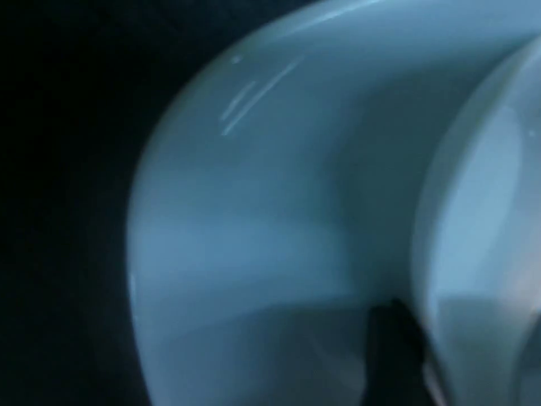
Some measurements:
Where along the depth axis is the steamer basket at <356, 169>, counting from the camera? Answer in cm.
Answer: I'd need a view that shows the steamer basket, and this one doesn't.
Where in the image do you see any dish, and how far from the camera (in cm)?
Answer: <264, 226>, 12.3 centimetres
